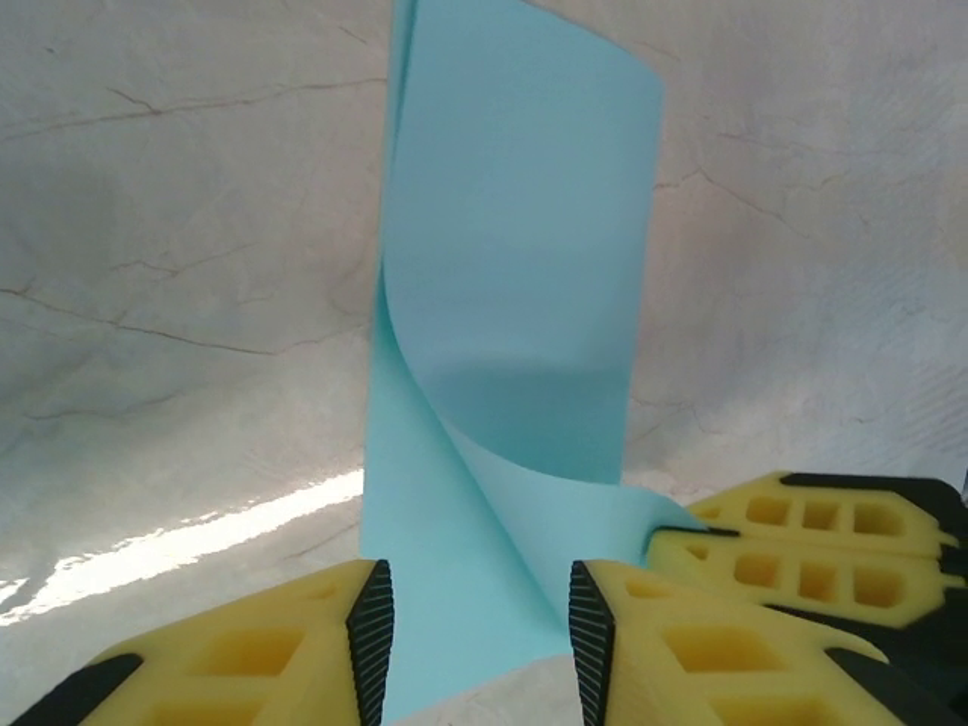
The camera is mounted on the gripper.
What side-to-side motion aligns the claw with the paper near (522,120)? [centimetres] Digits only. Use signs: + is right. 1.2
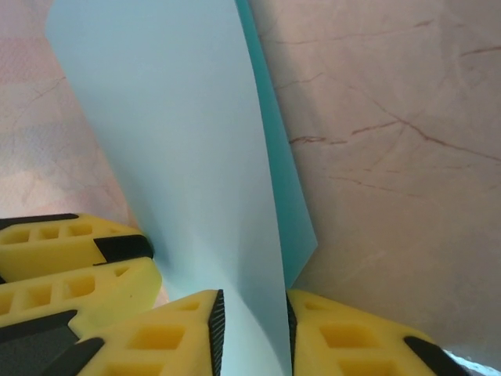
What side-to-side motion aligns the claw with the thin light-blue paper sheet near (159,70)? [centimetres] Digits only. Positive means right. -3.0
